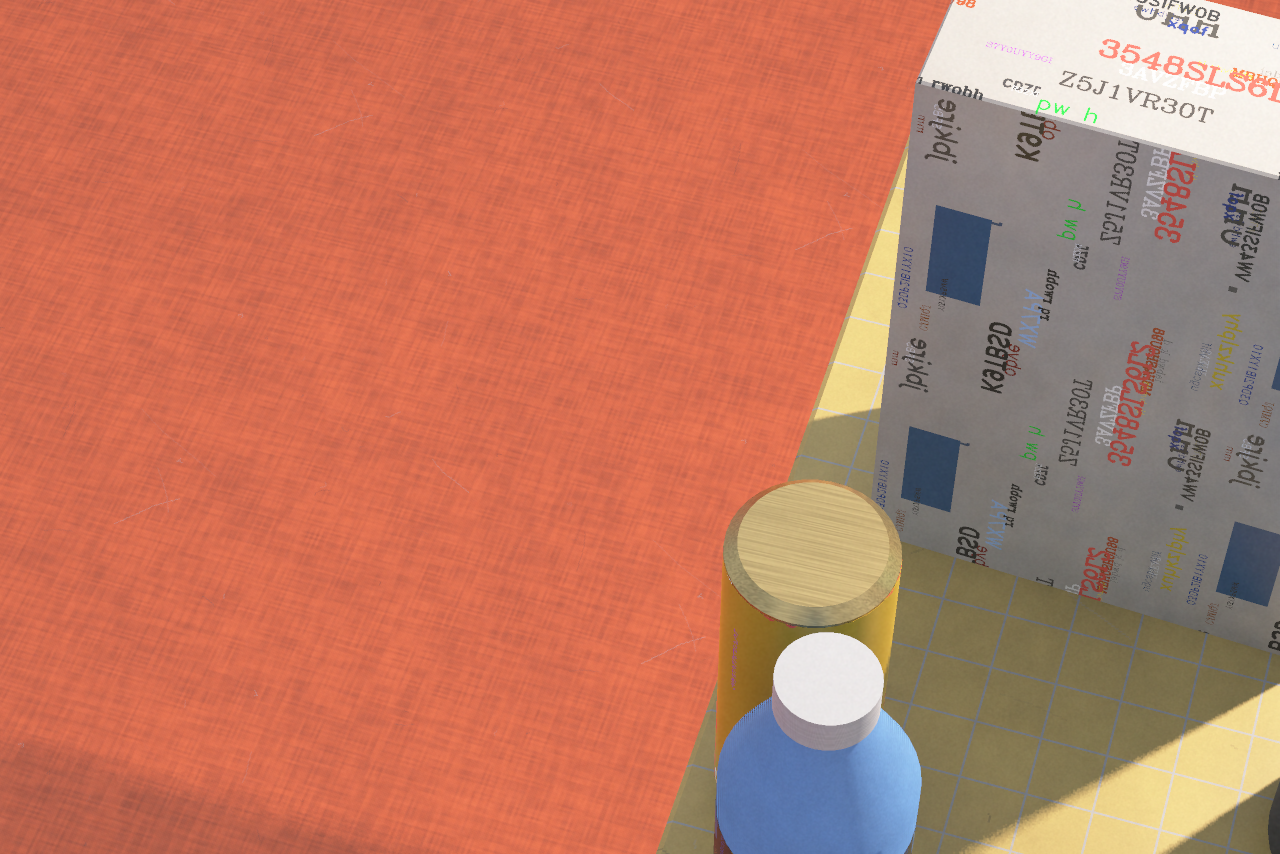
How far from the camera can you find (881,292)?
1.121 metres

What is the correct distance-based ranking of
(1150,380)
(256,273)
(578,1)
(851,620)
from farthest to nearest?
(578,1) > (256,273) > (1150,380) > (851,620)

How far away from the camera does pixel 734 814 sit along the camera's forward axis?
84.9 cm

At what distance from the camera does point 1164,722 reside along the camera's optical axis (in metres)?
1.008

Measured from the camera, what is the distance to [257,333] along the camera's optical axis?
2.206m

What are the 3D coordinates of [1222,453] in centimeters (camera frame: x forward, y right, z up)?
(95.3, 18.4, -0.8)

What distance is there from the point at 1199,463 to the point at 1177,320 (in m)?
0.067

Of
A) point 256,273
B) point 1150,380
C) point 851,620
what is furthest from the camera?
point 256,273

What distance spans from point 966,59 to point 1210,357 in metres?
0.124

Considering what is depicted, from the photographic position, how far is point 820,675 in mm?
818

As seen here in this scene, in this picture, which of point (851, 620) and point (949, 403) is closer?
point (851, 620)

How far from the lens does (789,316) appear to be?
221.7 centimetres

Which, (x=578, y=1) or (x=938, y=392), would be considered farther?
(x=578, y=1)

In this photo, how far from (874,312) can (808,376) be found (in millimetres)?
1068

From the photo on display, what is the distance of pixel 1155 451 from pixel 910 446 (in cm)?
8.7

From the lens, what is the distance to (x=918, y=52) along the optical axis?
2.381 metres

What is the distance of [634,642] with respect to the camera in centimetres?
204.3

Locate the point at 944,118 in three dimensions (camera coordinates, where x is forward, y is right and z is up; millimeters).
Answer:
(882, 89, 90)

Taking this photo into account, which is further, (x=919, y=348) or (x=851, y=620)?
(x=919, y=348)

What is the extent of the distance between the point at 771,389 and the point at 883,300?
3.467ft

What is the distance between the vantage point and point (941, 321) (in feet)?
3.126

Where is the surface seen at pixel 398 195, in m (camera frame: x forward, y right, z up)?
(2.288, -0.184, 0.176)

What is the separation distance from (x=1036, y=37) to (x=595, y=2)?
155.3 cm
